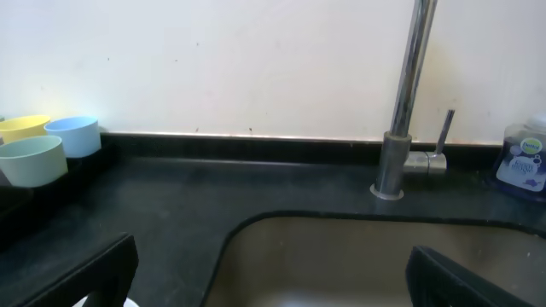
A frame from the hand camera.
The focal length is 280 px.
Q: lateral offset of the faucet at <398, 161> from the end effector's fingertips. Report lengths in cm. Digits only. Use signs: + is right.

17.3

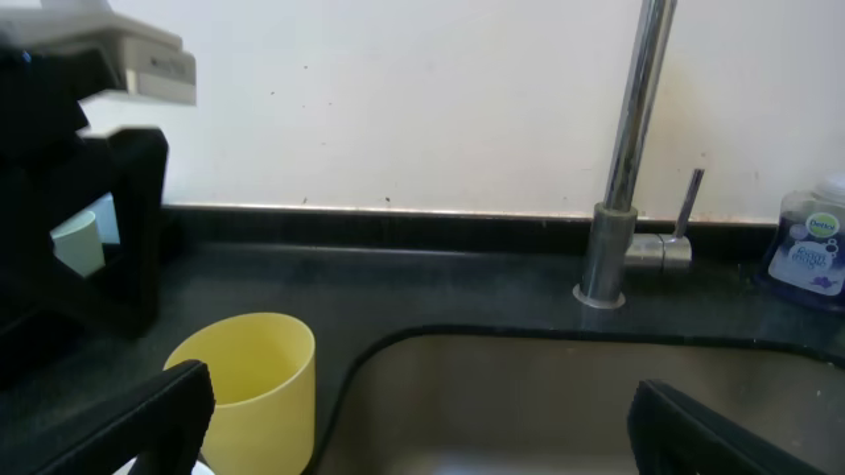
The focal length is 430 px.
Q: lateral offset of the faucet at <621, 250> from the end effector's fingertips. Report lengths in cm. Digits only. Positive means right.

17.7

